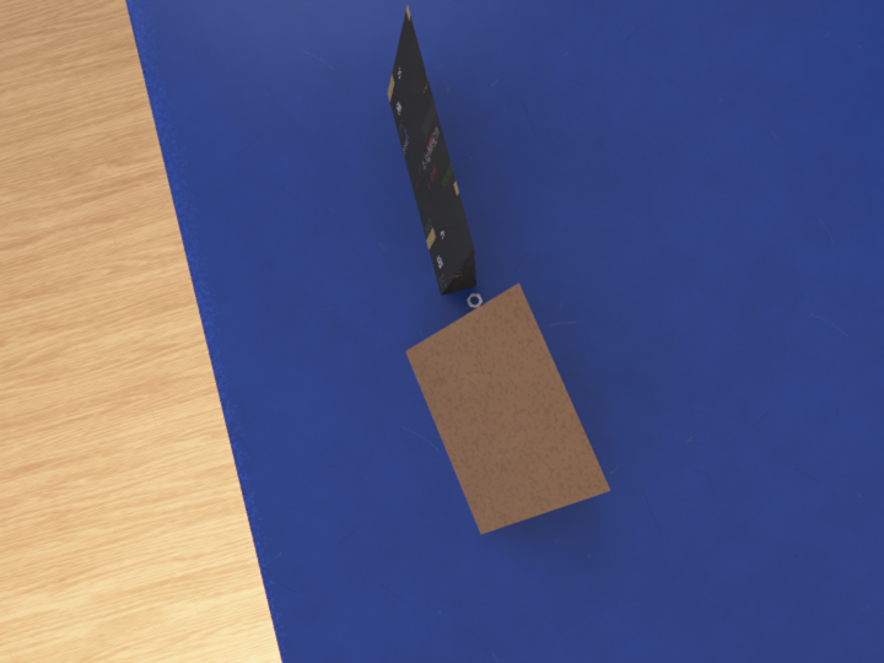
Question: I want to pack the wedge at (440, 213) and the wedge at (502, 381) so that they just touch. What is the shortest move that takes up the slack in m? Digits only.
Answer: 0.02

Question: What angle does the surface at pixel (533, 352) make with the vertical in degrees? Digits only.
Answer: 47

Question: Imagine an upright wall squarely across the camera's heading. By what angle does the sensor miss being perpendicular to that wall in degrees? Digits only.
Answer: 9

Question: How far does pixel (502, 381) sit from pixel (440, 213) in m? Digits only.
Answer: 0.12

